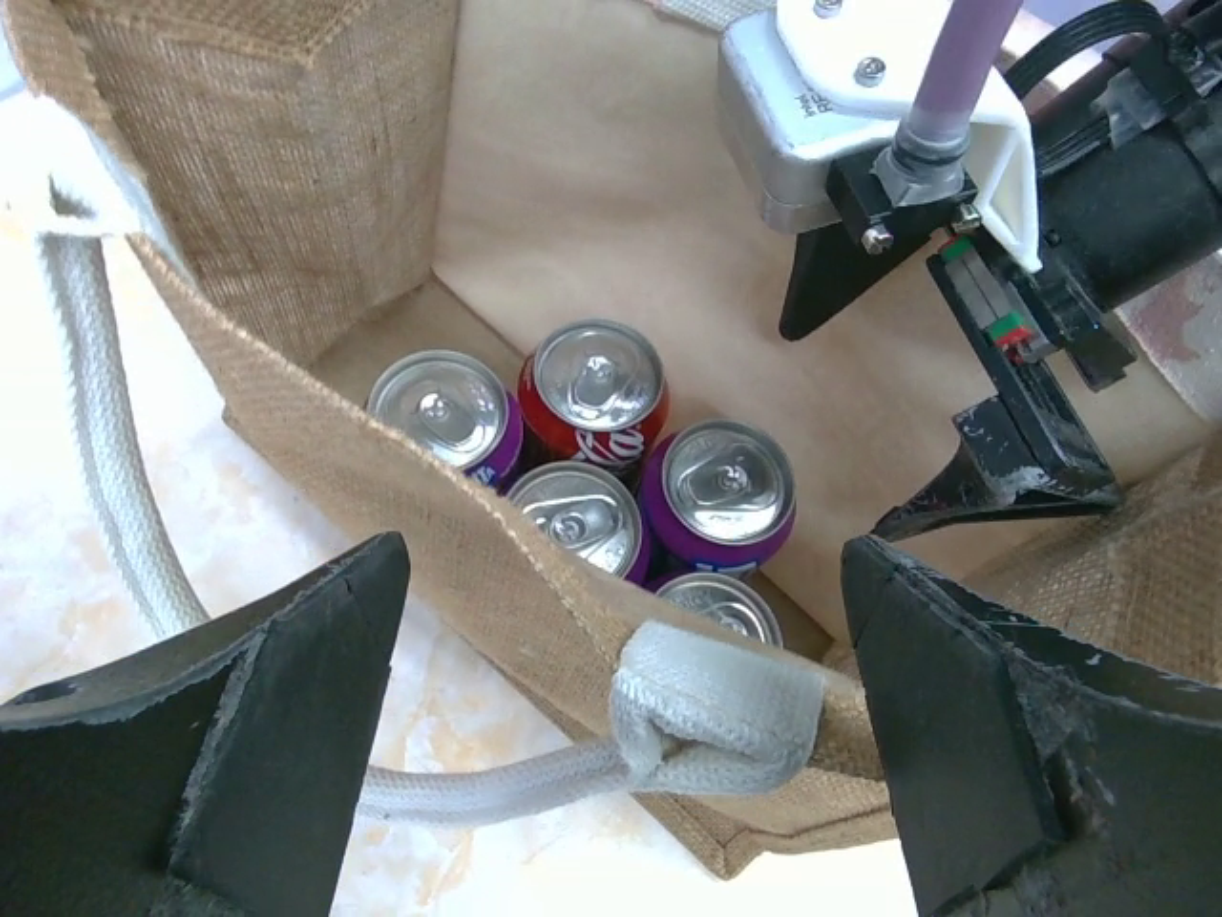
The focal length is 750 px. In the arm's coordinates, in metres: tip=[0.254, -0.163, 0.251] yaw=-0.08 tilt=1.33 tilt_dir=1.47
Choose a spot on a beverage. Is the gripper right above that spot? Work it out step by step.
Beverage: pixel (575, 501)
Going straight down, the gripper lands at: (594, 715)
Offset right in the picture ≈ -0.011 m
Offset up in the picture ≈ 0.060 m
Picture right, in the arm's axes = (cos(yaw), sin(yaw)) = (cos(-0.08), sin(-0.08)) = (0.997, -0.080)
Picture up, in the arm's axes = (-sin(yaw), cos(yaw)) = (0.080, 0.997)
Move = offset right × picture right + offset up × picture up = -0.011 × (0.997, -0.080) + 0.060 × (0.080, 0.997) = (-0.006, 0.061) m
New position = tip + move = (0.254, -0.163) + (-0.006, 0.061) = (0.248, -0.102) m
Distance to move = √((-0.006)² + 0.061²) = 0.061 m
Lined up (within 0.02 m)? 0.061 ≥ 0.02, so no
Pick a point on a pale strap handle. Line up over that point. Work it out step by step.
Pale strap handle: pixel (715, 717)
Going straight down, the gripper lands at: (594, 715)
Offset right in the picture ≈ 0.013 m
Offset up in the picture ≈ -0.033 m
Picture right, in the arm's axes = (cos(yaw), sin(yaw)) = (cos(-0.08), sin(-0.08)) = (0.997, -0.080)
Picture up, in the arm's axes = (-sin(yaw), cos(yaw)) = (0.080, 0.997)
Move = offset right × picture right + offset up × picture up = 0.013 × (0.997, -0.080) + (-0.033) × (0.080, 0.997) = (0.010, -0.034) m
New position = tip + move = (0.254, -0.163) + (0.010, -0.034) = (0.264, -0.197) m
Distance to move = √(0.010² + (-0.034)²) = 0.035 m
Already lined up (within 0.02 m)? 0.035 ≥ 0.02, so no
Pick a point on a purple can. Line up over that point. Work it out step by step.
Purple can: pixel (718, 478)
Going straight down, the gripper lands at: (594, 715)
Offset right in the picture ≈ 0.044 m
Offset up in the picture ≈ 0.075 m
Picture right, in the arm's axes = (cos(yaw), sin(yaw)) = (cos(-0.08), sin(-0.08)) = (0.997, -0.080)
Picture up, in the arm's axes = (-sin(yaw), cos(yaw)) = (0.080, 0.997)
Move = offset right × picture right + offset up × picture up = 0.044 × (0.997, -0.080) + 0.075 × (0.080, 0.997) = (0.050, 0.071) m
New position = tip + move = (0.254, -0.163) + (0.050, 0.071) = (0.304, -0.092) m
Distance to move = √(0.050² + 0.071²) = 0.087 m
Already lined up (within 0.02 m)? 0.087 ≥ 0.02, so no
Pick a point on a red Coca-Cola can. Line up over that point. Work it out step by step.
Red Coca-Cola can: pixel (592, 386)
Going straight down, the gripper lands at: (594, 715)
Offset right in the picture ≈ -0.006 m
Offset up in the picture ≈ 0.112 m
Picture right, in the arm's axes = (cos(yaw), sin(yaw)) = (cos(-0.08), sin(-0.08)) = (0.997, -0.080)
Picture up, in the arm's axes = (-sin(yaw), cos(yaw)) = (0.080, 0.997)
Move = offset right × picture right + offset up × picture up = -0.006 × (0.997, -0.080) + 0.112 × (0.080, 0.997) = (0.003, 0.112) m
New position = tip + move = (0.254, -0.163) + (0.003, 0.112) = (0.257, -0.051) m
Distance to move = √(0.003² + 0.112²) = 0.112 m
Already lined up (within 0.02 m)? 0.112 ≥ 0.02, so no
